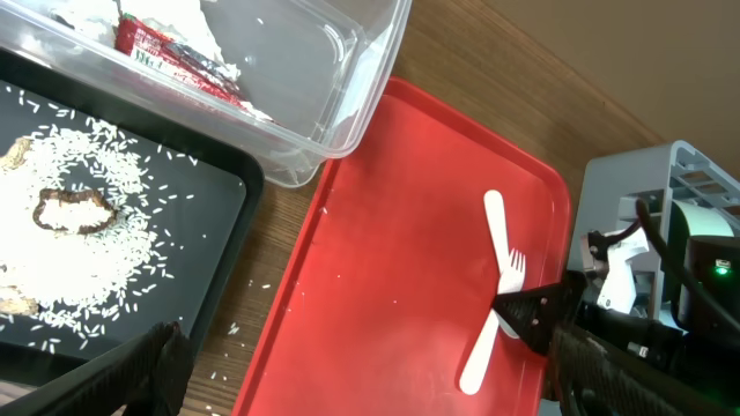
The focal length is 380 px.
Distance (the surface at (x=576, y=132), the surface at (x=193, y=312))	50.2 centimeters
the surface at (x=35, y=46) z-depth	22.6 centimeters
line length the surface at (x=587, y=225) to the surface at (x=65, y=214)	51.6 centimeters
